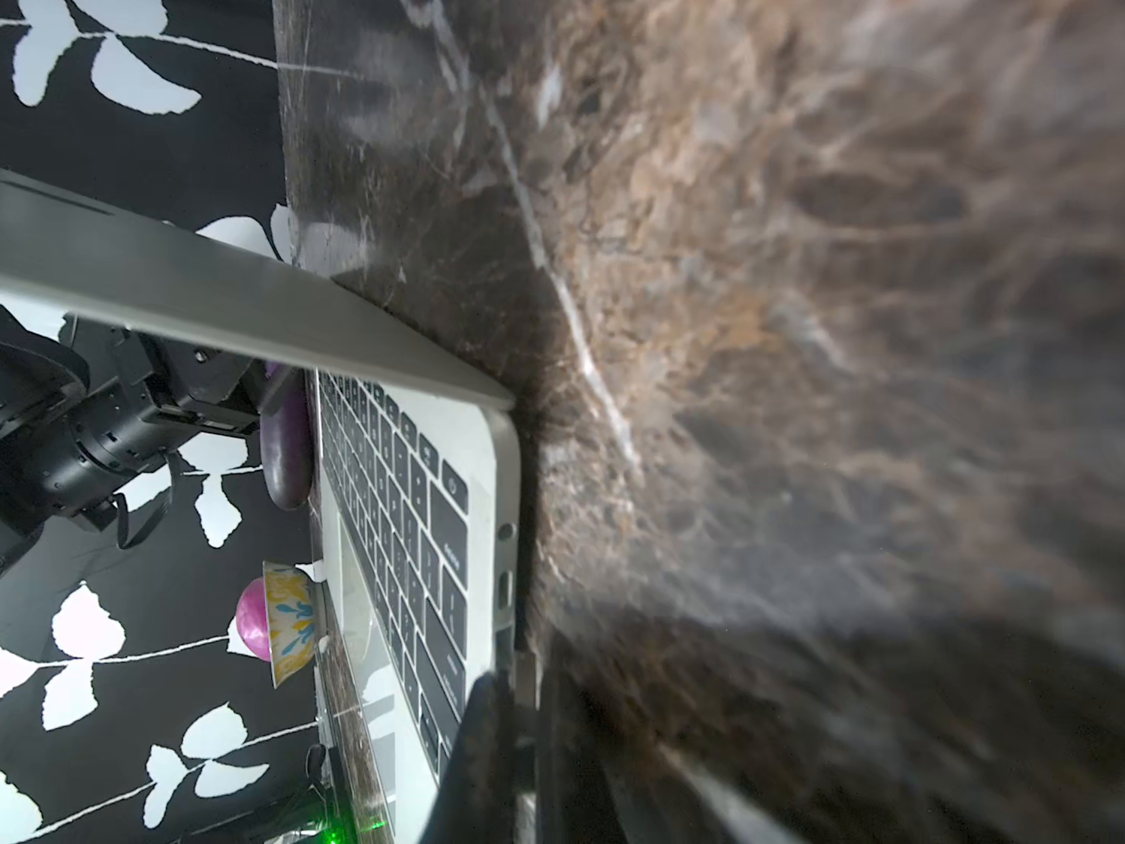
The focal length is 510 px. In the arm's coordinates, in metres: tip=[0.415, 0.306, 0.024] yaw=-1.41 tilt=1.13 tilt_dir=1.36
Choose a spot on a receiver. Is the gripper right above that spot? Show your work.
Receiver: pixel (526, 667)
Where the gripper would land: (563, 680)
Offset right in the picture ≈ -0.013 m
Offset up in the picture ≈ -0.005 m (measured parallel to the ground, though from here the point appears above the landing spot)
Picture right, in the arm's axes = (cos(yaw), sin(yaw)) = (cos(-1.41), sin(-1.41)) = (0.160, -0.987)
Picture up, in the arm's axes = (-sin(yaw), cos(yaw)) = (0.987, 0.160)
Move = offset right · picture right + offset up · picture up = -0.013 · (0.160, -0.987) + (-0.005) · (0.987, 0.160) = (-0.007, 0.012) m
Goal = tip + move = (0.415, 0.306) + (-0.007, 0.012) = (0.408, 0.318) m
Length of the move = √((-0.007)² + 0.012²) = 0.014 m
Lined up (within 0.02 m)? 0.014 < 0.02, so yes
